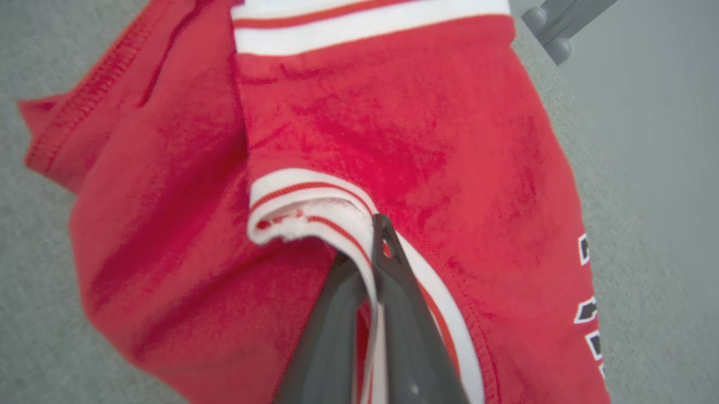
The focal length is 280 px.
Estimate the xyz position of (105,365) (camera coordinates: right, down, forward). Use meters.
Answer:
(-0.097, 0.063, 0.101)

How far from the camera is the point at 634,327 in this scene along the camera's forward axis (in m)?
0.196

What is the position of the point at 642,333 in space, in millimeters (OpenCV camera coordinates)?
(215, 100, 199)

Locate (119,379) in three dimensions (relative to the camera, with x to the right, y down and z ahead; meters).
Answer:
(-0.092, 0.068, 0.101)

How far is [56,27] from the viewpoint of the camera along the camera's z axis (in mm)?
120

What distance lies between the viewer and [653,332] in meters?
0.205

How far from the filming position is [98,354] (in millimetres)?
101

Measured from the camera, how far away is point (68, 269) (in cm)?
10.4

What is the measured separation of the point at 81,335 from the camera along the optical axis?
10.1cm

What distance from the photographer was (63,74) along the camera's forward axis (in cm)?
11.7

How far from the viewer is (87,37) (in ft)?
0.405

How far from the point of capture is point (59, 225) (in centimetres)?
10.6
